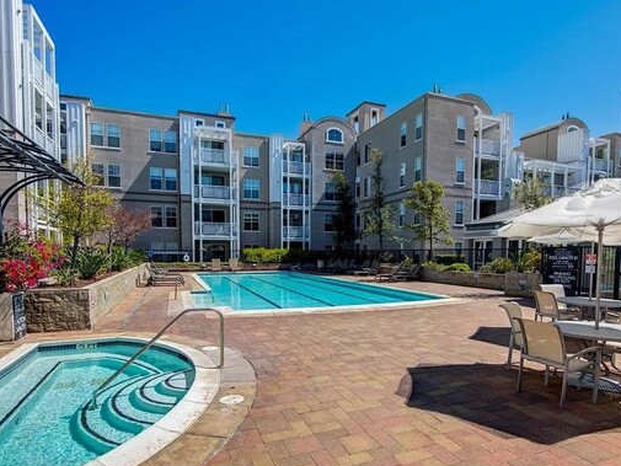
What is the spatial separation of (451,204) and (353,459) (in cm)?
2432

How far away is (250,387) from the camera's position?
4509 millimetres

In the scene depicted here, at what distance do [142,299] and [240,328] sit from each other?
6458 mm

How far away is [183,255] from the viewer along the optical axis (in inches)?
1173

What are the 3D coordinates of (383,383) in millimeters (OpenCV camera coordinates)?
(912, 1872, 4641)

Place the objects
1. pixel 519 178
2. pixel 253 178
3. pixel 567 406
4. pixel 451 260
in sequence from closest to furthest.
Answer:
pixel 567 406 → pixel 451 260 → pixel 519 178 → pixel 253 178

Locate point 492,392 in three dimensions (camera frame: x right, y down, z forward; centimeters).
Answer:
(211, 185, 420)

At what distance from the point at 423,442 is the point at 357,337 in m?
3.88

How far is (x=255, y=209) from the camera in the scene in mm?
33120

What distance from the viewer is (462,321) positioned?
8538mm

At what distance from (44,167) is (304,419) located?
17.8 feet

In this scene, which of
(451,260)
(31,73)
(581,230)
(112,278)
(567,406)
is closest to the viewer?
(567,406)

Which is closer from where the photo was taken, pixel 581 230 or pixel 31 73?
pixel 581 230

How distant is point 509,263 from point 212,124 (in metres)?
25.3

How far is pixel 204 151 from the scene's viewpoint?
101 feet

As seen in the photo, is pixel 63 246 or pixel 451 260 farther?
pixel 451 260

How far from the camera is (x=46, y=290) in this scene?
7.80m

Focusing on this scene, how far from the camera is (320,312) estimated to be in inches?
377

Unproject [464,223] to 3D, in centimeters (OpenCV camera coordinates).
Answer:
(1055, -67, 2540)

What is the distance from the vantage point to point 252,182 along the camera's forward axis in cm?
3306

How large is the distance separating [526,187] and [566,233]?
11.2 meters

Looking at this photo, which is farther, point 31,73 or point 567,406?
point 31,73

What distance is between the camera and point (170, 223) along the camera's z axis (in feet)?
100
